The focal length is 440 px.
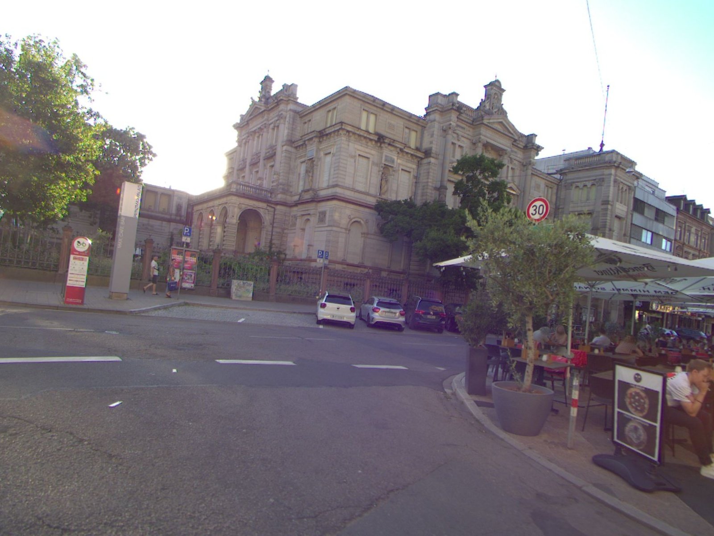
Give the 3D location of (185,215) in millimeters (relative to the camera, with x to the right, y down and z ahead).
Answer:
(-26748, -7857, 68334)

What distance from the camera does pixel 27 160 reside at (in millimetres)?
18373

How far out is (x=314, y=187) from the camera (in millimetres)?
37397

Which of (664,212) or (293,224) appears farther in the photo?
(664,212)

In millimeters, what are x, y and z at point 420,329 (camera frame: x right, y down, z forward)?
(3432, 3237, 24085)

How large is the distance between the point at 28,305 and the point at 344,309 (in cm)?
1121

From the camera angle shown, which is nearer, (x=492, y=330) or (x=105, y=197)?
(x=492, y=330)

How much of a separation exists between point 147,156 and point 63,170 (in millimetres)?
43650

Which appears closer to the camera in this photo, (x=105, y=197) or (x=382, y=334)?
(x=382, y=334)

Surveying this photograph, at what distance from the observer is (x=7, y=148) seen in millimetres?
18225

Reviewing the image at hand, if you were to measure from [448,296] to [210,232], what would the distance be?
79.2 feet

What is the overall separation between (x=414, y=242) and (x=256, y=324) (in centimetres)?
1856

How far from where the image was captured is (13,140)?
1780 centimetres

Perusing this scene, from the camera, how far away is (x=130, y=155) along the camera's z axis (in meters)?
56.8

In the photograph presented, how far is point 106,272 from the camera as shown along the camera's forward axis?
20.3m

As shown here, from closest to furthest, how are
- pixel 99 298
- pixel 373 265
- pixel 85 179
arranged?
1. pixel 99 298
2. pixel 85 179
3. pixel 373 265

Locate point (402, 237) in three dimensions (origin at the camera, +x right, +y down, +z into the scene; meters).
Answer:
(3.97, -2.60, 39.14)

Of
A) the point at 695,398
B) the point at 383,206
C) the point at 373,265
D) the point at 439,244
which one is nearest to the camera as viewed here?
the point at 695,398

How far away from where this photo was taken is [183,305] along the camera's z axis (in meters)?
18.8

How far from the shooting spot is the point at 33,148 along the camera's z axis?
61.2 ft

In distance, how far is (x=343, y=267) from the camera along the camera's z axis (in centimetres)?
3504

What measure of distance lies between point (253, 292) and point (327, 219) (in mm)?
12378

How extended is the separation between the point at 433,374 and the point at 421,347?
5458mm
